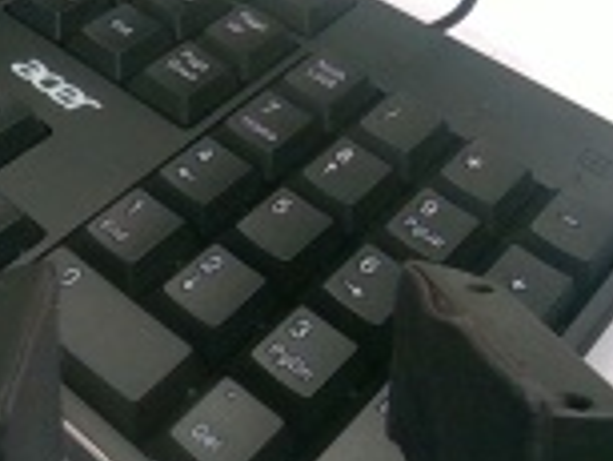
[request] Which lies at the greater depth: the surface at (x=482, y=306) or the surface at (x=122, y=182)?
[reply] the surface at (x=122, y=182)
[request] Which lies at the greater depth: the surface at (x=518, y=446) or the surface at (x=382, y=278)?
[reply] the surface at (x=382, y=278)
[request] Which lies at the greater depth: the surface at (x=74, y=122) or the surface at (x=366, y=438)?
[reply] the surface at (x=74, y=122)
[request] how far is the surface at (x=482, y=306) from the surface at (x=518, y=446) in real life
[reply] 0.8 inches
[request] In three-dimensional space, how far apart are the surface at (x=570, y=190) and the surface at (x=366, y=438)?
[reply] 2.8 inches
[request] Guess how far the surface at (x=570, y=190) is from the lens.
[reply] 7.1 inches
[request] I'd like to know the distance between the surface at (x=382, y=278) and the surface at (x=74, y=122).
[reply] 2.7 inches
